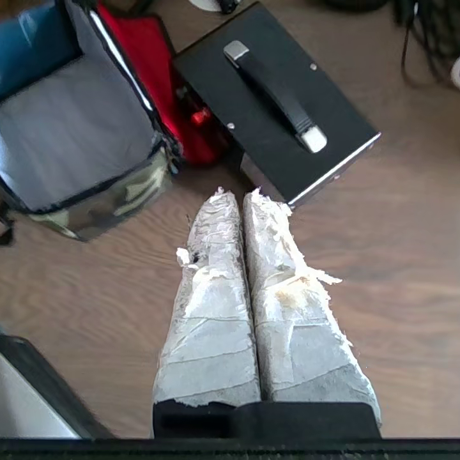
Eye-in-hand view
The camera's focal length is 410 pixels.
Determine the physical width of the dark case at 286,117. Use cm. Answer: It's about 16.9 centimeters across.
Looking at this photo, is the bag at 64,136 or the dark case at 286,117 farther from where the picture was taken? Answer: The bag, I'd say.
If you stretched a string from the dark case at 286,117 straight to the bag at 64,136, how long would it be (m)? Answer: About 0.386 meters.
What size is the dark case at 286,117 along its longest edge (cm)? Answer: 27.6 centimeters, roughly.
